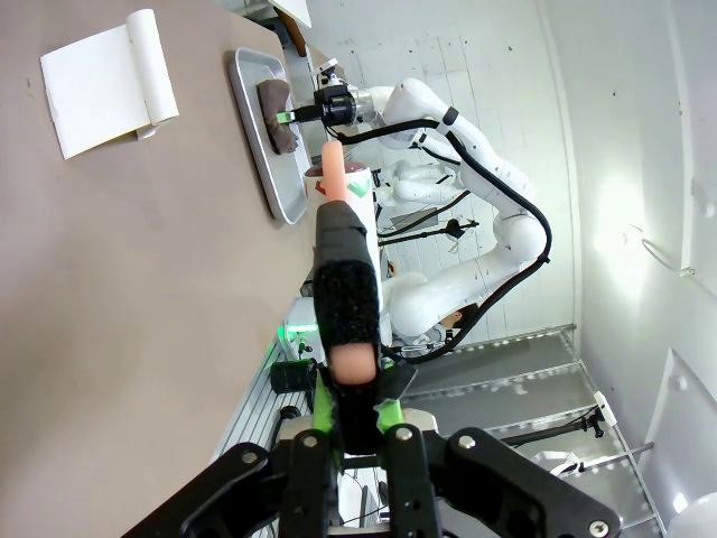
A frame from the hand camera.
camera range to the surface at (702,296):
196.9 centimeters
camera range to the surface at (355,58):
356.5 centimeters
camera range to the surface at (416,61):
343.5 centimeters
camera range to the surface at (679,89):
172.7 centimeters
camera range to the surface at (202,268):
48.0 centimeters
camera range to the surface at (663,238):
231.4 centimeters
